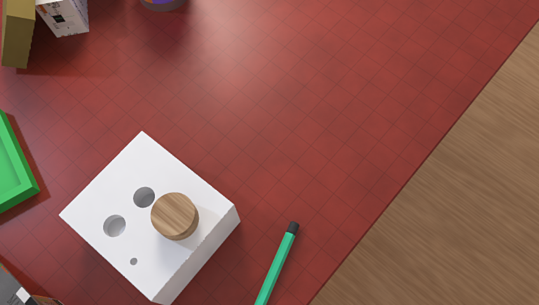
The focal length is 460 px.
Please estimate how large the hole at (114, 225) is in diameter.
2.1 centimetres.
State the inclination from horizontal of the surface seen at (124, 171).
0°.
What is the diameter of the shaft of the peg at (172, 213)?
3.8 centimetres.
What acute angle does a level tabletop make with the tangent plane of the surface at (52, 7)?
90°.
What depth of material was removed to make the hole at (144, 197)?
2.2 centimetres.
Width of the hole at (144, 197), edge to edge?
2.1 centimetres.
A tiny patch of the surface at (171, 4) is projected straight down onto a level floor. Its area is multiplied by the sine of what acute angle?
0°.
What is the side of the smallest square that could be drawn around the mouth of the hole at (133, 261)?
0.7 centimetres.
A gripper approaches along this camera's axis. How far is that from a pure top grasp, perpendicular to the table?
22°.
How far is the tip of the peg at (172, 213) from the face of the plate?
2.1 centimetres.
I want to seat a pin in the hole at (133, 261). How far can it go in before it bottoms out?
0.4 centimetres.
